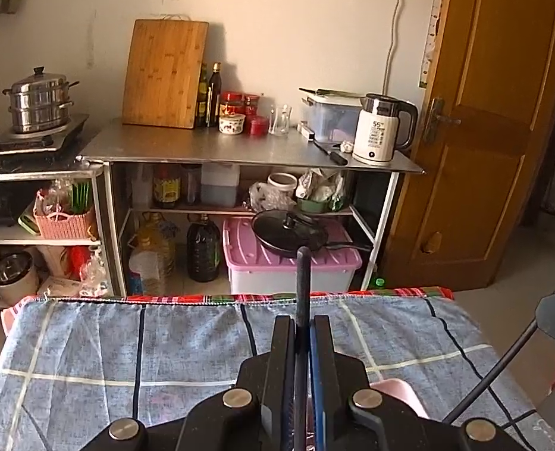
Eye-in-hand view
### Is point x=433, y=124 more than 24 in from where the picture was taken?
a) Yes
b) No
a

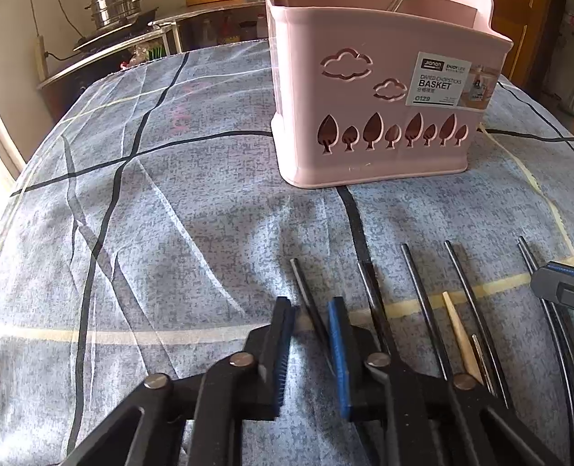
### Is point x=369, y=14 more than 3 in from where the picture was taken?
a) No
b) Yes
b

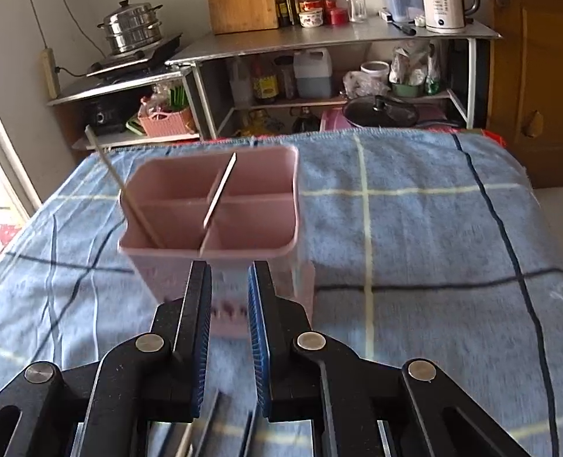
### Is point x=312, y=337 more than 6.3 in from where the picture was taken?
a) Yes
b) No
b

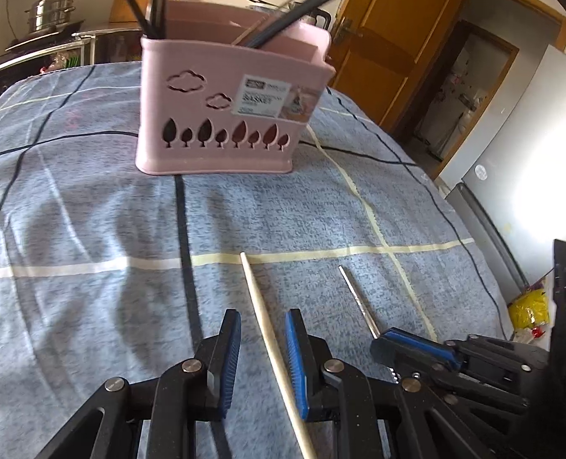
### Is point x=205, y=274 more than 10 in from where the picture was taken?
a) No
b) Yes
a

